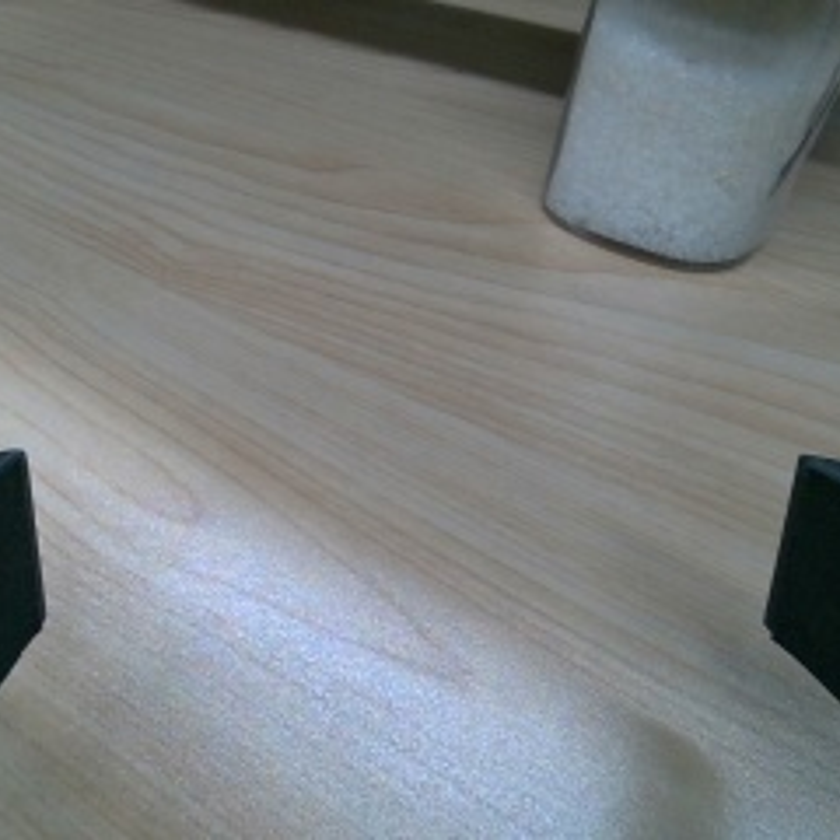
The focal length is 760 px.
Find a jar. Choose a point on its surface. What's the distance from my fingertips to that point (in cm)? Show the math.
Where the fingertips would meet: pixel (394, 463), depth ≈ 11.2 cm
Jar: pixel (708, 78), depth ≈ 23.9 cm
Forward = object depth − fingertip depth = 23.9 − 11.2 = 12.7 cm
Right of the fingertips ≈ 10.9 cm
Down from the fingertips ≈ -11.4 cm
Total distance = √(forward² + right² + down²) = √(12.7² + 10.9² + (-11.4)²) = 20.2 cm
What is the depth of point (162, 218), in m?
0.288
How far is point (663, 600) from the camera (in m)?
0.174
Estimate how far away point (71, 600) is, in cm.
16.6
